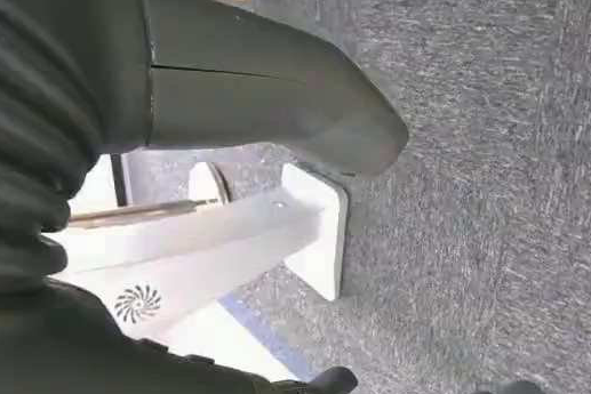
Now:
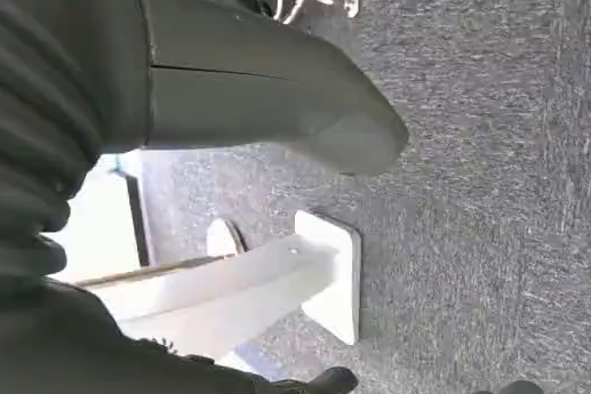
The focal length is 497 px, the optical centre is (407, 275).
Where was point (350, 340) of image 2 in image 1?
[330, 297]
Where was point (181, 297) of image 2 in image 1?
[163, 246]
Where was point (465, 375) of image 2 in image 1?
[441, 340]
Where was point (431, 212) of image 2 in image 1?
[420, 180]
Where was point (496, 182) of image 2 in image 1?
[487, 157]
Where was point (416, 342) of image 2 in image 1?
[396, 304]
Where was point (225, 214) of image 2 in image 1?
[209, 157]
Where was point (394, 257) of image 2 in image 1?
[380, 220]
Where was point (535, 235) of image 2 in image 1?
[520, 214]
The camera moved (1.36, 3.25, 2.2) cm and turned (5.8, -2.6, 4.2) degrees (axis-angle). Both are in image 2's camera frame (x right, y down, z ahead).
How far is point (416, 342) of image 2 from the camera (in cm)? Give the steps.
Same point in image 1: (396, 304)
Lens distortion: small
Without the rotation = (396, 304) rotated by (-5.8, 2.6, -4.2) degrees = (423, 355)
Parallax in y = 355 - 342 = 13 px
Pixels from centre = 355 - 275 = 80 px
Depth = (focal length · move down - pixels from centre · move ahead) / parallax = (497 · 3.25 - 80 · 2.2) / 13 = (1615.25 - 176) / 13 = 1439.25 / 13 = 110.7 cm
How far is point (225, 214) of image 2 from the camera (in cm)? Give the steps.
Same point in image 1: (209, 157)
Lens distortion: small
Without the rotation = (209, 157) rotated by (-5.8, 2.6, -4.2) degrees = (232, 224)
Parallax in y = 224 - 214 = 10 px
Pixels from centre = 224 - 275 = -51 px
Depth = (focal length · move down - pixels from centre · move ahead) / parallax = (497 · 3.25 - (-51) · 2.2) / 10 = (1615.25 - (-112.2)) / 10 = 1727.45 / 10 = 172.7 cm
